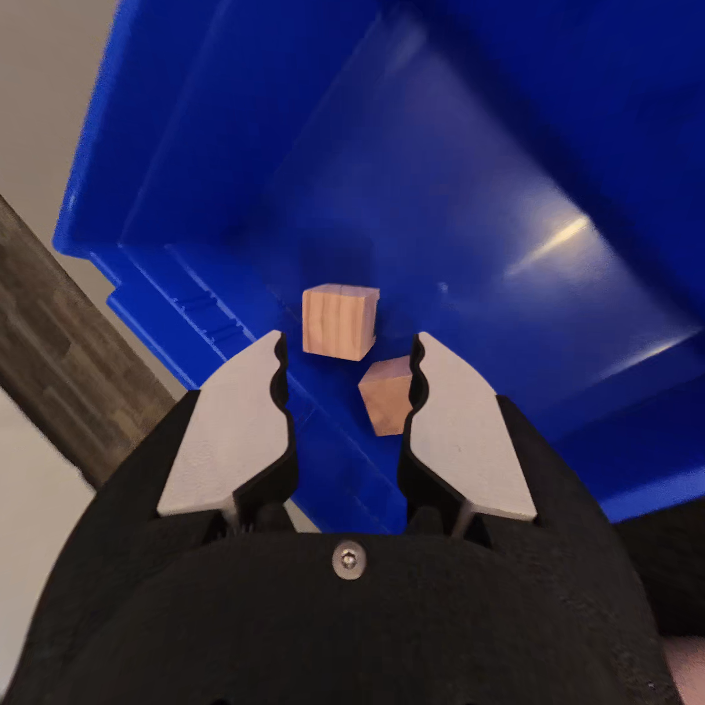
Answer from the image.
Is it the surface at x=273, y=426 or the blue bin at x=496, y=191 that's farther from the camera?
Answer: I'd go with the blue bin at x=496, y=191.
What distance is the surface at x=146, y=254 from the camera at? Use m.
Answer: That's 0.167 meters.
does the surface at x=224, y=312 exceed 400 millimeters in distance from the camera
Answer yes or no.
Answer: No.
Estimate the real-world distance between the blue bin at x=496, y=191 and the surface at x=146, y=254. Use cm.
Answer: Somewhere around 19.8 centimeters.
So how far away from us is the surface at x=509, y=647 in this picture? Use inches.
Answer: I'd estimate 1.6 inches.
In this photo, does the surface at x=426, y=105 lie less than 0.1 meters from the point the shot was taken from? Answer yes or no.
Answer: No.
